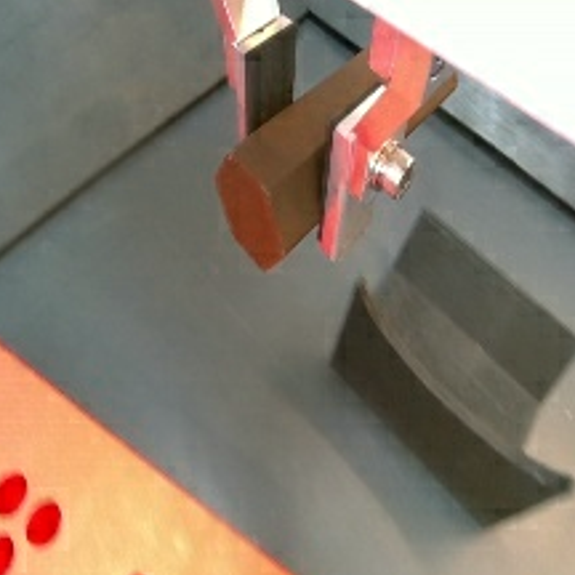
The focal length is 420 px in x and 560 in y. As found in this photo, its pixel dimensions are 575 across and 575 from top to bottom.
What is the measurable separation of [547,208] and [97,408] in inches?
14.81

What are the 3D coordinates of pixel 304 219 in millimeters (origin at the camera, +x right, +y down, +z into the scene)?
(5, -16, 134)

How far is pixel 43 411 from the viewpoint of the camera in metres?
0.203

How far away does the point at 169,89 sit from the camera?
1.151 feet

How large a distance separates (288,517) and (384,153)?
0.602 feet

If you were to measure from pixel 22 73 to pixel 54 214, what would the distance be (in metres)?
0.077

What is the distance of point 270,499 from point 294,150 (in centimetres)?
17.1

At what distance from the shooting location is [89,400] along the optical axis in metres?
0.257

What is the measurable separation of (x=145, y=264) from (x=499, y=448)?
23.9 cm

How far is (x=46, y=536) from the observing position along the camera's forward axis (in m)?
0.188

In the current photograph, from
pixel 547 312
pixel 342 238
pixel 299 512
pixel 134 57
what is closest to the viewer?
pixel 342 238

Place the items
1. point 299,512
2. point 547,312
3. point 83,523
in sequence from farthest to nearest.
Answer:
point 547,312
point 299,512
point 83,523

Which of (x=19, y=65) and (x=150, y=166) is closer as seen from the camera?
(x=19, y=65)

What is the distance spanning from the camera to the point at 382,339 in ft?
0.753

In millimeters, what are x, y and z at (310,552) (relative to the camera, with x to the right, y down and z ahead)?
(13, 112, 236)

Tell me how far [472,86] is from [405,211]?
120mm

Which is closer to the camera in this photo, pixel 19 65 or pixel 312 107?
pixel 312 107

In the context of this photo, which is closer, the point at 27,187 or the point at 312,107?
the point at 312,107

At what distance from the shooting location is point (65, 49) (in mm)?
299

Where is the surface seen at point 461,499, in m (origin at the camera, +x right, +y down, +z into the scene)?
(0.104, 0.095, 0.251)

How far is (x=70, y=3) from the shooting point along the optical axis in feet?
0.978

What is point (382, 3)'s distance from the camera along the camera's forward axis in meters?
0.078

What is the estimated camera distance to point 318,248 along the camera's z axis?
1.057ft
